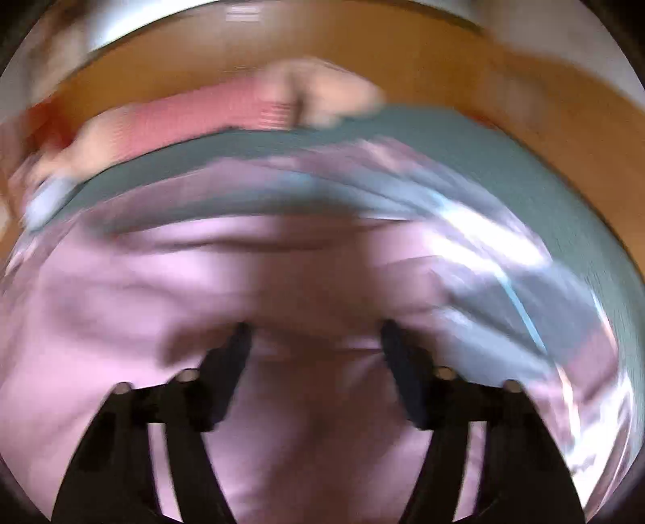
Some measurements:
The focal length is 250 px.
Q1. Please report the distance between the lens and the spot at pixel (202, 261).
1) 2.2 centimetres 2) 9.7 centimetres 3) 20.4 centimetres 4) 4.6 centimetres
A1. 3)

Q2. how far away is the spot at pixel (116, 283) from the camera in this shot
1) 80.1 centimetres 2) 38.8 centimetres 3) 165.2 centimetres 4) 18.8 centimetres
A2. 4)

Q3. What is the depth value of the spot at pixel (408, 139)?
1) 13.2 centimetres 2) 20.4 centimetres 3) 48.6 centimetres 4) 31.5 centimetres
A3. 3)

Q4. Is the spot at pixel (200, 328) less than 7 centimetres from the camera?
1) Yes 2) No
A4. 2)

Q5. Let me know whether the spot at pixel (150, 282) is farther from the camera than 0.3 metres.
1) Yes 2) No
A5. 2)

